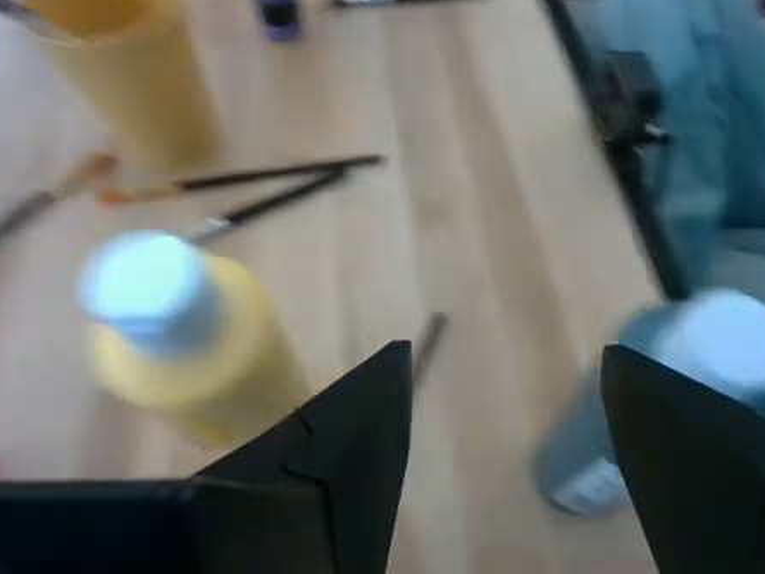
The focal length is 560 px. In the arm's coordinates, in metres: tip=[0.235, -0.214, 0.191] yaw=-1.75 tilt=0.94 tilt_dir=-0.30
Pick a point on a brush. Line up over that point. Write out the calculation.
Brush: at (255, 173)
Going straight down, the gripper lands at: (418, 523)
Offset right in the image ≈ -0.112 m
Offset up in the image ≈ 0.202 m
Image right, in the arm's axes = (cos(yaw), sin(yaw)) = (cos(-1.75), sin(-1.75)) = (-0.178, -0.984)
Image up, in the arm's axes = (-sin(yaw), cos(yaw)) = (0.984, -0.178)
Move = offset right × image right + offset up × image up = -0.112 × (-0.178, -0.984) + 0.202 × (0.984, -0.178) = (0.219, 0.074) m
Goal = tip + move = (0.235, -0.214) + (0.219, 0.074) = (0.454, -0.140) m
Distance to move = √(0.219² + 0.074²) = 0.231 m
Already lined up (within 0.02 m)? 0.231 ≥ 0.02, so no
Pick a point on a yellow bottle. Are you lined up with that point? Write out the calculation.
Yellow bottle: at (192, 336)
Going straight down, the gripper lands at: (418, 523)
Offset right in the image ≈ -0.074 m
Offset up in the image ≈ 0.020 m
Image right, in the arm's axes = (cos(yaw), sin(yaw)) = (cos(-1.75), sin(-1.75)) = (-0.178, -0.984)
Image up, in the arm's axes = (-sin(yaw), cos(yaw)) = (0.984, -0.178)
Move = offset right × image right + offset up × image up = -0.074 × (-0.178, -0.984) + 0.020 × (0.984, -0.178) = (0.033, 0.069) m
Goal = tip + move = (0.235, -0.214) + (0.033, 0.069) = (0.268, -0.145) m
Distance to move = √(0.033² + 0.069²) = 0.076 m
Lined up (within 0.02 m)? 0.076 ≥ 0.02, so no
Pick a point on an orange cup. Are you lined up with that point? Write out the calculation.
Orange cup: at (119, 43)
Going straight down, the gripper lands at: (418, 523)
Offset right in the image ≈ -0.159 m
Offset up in the image ≈ 0.187 m
Image right, in the arm's axes = (cos(yaw), sin(yaw)) = (cos(-1.75), sin(-1.75)) = (-0.178, -0.984)
Image up, in the arm's axes = (-sin(yaw), cos(yaw)) = (0.984, -0.178)
Move = offset right × image right + offset up × image up = -0.159 × (-0.178, -0.984) + 0.187 × (0.984, -0.178) = (0.212, 0.123) m
Goal = tip + move = (0.235, -0.214) + (0.212, 0.123) = (0.447, -0.091) m
Distance to move = √(0.212² + 0.123²) = 0.245 m
Lined up (within 0.02 m)? 0.245 ≥ 0.02, so no
